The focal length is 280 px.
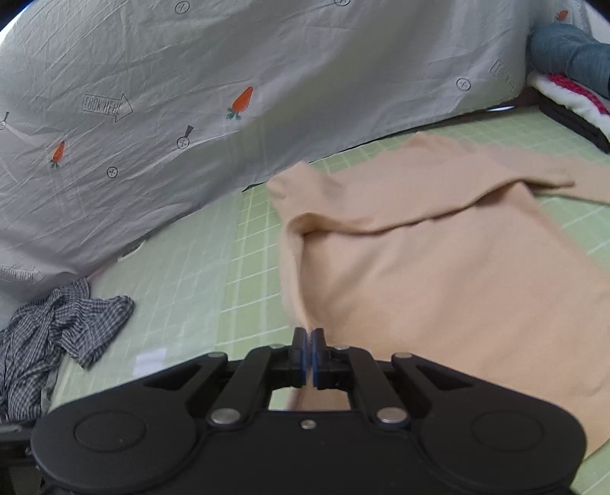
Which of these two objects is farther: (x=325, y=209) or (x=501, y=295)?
(x=325, y=209)

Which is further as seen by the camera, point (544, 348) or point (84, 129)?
point (84, 129)

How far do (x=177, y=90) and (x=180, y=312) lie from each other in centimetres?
40.7

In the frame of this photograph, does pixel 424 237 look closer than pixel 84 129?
Yes

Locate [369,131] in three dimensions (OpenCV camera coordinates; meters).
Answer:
(0.115, -0.264, 0.515)

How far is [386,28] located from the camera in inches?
14.65

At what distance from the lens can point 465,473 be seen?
34 mm

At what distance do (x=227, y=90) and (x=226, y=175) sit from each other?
0.581 feet

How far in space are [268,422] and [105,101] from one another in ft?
2.137

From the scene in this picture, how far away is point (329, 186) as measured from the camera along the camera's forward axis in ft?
1.237

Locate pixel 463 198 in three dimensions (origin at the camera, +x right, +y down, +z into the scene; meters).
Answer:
(0.174, -0.074, 0.287)

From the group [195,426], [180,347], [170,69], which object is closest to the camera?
[195,426]

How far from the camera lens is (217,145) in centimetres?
49.6

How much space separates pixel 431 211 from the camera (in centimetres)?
29.6

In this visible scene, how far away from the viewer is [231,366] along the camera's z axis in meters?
0.087

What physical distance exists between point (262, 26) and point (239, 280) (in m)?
0.435

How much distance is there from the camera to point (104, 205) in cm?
51.8

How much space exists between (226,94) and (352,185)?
0.298 m

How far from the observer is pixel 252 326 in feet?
0.936

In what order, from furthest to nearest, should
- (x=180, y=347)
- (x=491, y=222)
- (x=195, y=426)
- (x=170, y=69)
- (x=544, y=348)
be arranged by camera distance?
(x=170, y=69)
(x=180, y=347)
(x=491, y=222)
(x=544, y=348)
(x=195, y=426)

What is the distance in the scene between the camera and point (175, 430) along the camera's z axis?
47 millimetres

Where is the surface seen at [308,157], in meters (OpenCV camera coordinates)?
(-0.007, -0.214, 0.546)

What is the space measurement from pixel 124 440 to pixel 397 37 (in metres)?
0.608
